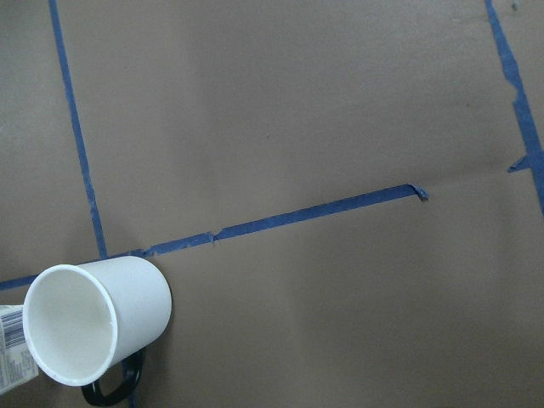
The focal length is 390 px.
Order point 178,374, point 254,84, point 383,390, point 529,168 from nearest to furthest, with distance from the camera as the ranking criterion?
point 529,168 → point 383,390 → point 254,84 → point 178,374

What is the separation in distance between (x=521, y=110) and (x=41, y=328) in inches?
16.47

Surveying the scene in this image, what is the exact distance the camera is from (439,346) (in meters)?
0.30

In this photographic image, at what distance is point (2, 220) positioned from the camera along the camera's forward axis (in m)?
0.45

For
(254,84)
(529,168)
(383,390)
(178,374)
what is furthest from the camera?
(178,374)

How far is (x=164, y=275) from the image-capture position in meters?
0.38

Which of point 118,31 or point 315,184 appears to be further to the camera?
point 118,31

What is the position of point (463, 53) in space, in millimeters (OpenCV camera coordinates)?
(145, -114, 298)

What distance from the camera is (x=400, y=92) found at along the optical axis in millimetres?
312

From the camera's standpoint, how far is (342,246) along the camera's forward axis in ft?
1.07

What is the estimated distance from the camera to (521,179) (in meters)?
0.29

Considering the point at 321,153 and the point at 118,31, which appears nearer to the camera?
the point at 321,153

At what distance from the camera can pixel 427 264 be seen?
1.007 feet

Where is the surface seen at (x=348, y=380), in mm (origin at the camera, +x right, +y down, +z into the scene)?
(63, 148, 327)

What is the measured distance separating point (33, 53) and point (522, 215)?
1.643 ft

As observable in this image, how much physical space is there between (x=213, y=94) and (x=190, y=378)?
0.880 feet

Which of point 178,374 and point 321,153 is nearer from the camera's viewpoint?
point 321,153

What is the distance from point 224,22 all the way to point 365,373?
330 mm

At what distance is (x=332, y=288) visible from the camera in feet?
1.08

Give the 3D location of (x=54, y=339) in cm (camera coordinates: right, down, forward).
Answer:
(-18.8, 11.8, 33.7)

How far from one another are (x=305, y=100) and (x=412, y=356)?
0.23m

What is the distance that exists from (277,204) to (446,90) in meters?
0.16

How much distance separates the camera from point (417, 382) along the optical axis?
310 millimetres
